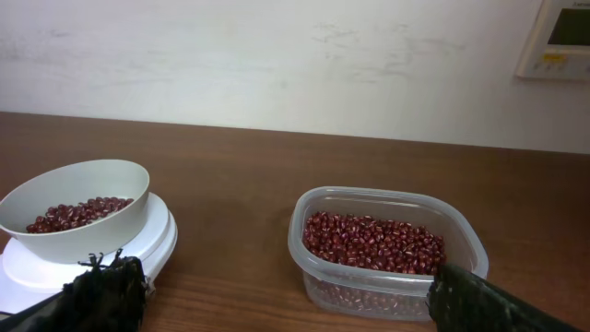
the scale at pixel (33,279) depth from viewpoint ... 10 inches
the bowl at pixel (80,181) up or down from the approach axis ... down
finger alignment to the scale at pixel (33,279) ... left: 9 inches and down: 5 inches
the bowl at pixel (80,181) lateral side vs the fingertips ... left
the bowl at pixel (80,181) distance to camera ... 13 inches
